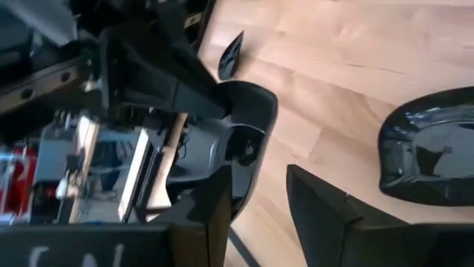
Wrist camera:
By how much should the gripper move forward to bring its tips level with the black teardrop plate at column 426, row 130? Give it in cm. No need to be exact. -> 8
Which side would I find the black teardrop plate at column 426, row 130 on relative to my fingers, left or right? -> right
